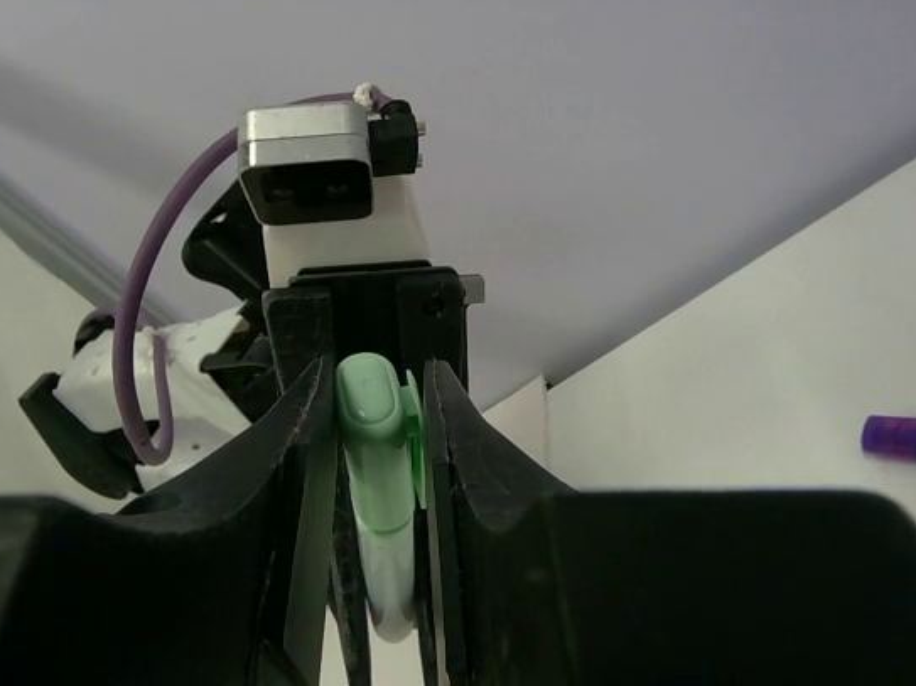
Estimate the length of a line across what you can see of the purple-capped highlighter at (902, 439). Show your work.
Real size ~ 2.4 cm
Opposite edges: (902, 457), (904, 417)
Size in pixels = sqrt((904 - 902)**2 + (457 - 417)**2) = 40 px
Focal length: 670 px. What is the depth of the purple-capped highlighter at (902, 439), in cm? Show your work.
Depth = focal length * real size / size in pixels = 670 * 2.4 / 40 = 40.2 cm
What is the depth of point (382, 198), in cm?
23.0
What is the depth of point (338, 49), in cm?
59.2
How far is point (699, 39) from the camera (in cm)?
53.9
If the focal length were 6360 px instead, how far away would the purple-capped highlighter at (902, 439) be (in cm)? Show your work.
Depth = focal length * real size / size in pixels = 6360 * 2.4 / 40 = 381.6 cm
